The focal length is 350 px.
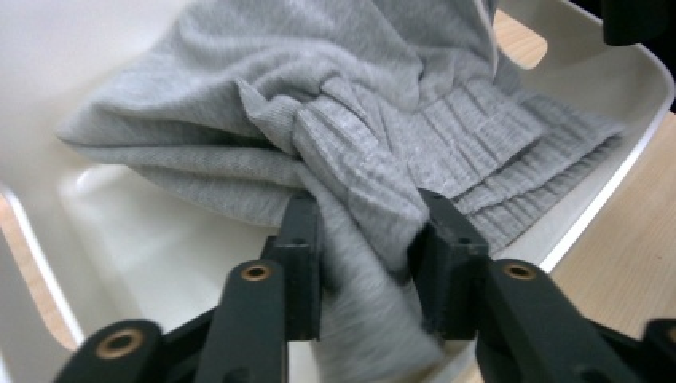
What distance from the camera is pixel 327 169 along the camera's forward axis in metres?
0.094

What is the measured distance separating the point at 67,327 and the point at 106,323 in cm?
1.5

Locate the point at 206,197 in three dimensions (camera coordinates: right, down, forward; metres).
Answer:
(-0.050, 0.002, 0.132)

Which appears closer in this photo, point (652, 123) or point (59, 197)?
point (652, 123)

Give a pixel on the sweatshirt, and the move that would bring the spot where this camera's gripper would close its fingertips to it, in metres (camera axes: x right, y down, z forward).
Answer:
(351, 144), offset (-0.006, -0.020, -0.020)

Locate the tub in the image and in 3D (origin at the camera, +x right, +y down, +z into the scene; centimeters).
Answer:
(613, 72), at (14.9, -6.5, 18.6)

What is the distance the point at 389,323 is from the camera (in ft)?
0.271

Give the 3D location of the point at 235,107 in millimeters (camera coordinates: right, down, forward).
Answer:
(-32, -26, 108)

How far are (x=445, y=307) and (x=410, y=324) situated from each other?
0.012 meters

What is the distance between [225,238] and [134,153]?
7.4 cm

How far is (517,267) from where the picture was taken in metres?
0.071

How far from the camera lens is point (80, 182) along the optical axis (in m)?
0.185

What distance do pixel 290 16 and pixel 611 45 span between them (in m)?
0.161

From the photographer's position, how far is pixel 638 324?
0.650 ft

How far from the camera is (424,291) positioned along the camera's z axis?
85mm

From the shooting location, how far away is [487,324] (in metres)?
0.071

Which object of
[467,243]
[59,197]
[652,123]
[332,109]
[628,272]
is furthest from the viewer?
[628,272]

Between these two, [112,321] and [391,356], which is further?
[112,321]

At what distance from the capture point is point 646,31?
16.3cm
